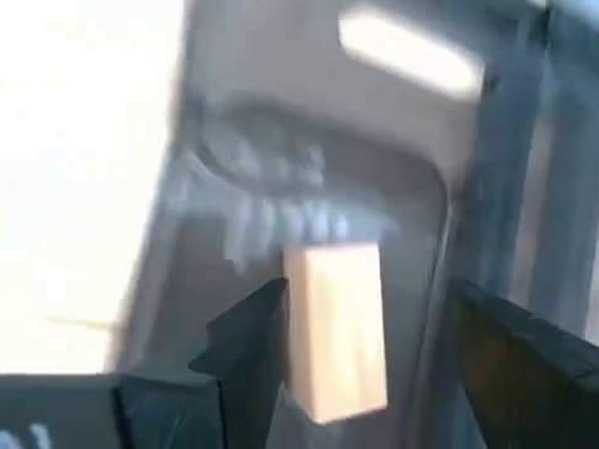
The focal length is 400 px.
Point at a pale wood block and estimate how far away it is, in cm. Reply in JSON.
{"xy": [338, 361], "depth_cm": 13.7}
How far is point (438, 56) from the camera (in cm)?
21.9
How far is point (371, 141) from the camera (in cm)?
20.2
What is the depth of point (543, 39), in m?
0.246
